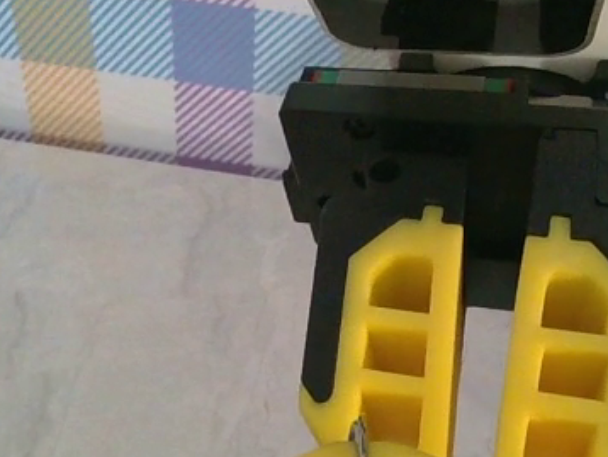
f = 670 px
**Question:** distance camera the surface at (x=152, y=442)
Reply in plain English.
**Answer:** 414 mm or so.

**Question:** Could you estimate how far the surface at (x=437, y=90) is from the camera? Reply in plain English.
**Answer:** It's 127 mm away.

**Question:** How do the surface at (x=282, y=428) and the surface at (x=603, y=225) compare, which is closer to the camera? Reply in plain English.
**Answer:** The surface at (x=603, y=225) is closer.

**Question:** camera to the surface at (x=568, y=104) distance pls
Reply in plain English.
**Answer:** Estimated at 127 mm.

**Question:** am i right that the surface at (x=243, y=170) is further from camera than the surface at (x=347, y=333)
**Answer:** yes

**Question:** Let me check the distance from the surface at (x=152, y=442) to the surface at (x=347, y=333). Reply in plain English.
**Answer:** It comes to 337 mm.

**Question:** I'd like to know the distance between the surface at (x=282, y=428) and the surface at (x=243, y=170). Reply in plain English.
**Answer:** About 396 mm apart.

